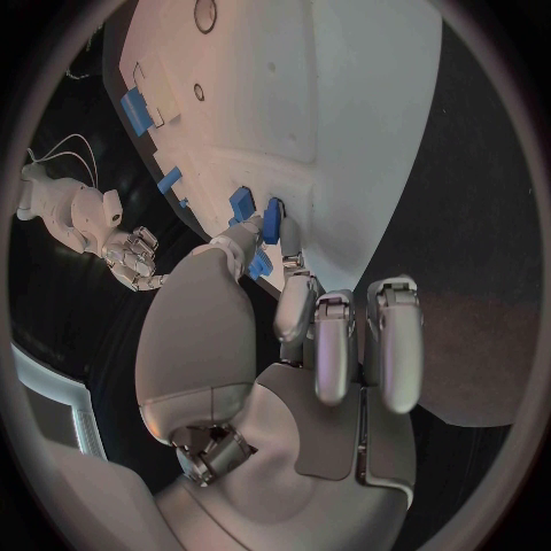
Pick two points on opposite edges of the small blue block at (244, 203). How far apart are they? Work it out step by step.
Physical size ~ 1.8 cm
Endpoints: (232, 207), (252, 201)
Size in pixels = sqrt((252 - 232)**2 + (207 - 201)**2) = 21 px
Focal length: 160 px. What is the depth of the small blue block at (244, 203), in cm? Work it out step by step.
Distance = focal length * physical size / size in pixels = 160 * 1.8 / 21 = 13.7 cm
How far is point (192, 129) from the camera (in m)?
0.123
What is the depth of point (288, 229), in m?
0.117
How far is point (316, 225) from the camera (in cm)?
11.9
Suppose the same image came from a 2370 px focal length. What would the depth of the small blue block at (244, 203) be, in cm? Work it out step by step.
Distance = focal length * physical size / size in pixels = 2370 * 1.8 / 21 = 203.1 cm
